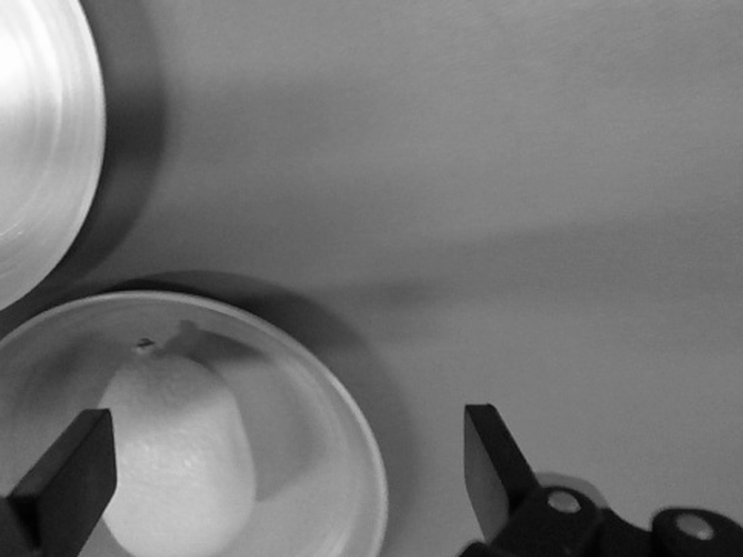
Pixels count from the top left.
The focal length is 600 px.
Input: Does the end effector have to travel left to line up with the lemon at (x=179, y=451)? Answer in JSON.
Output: {"result": true}
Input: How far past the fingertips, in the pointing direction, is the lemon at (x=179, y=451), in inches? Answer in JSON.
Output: {"result_in": 2.2}
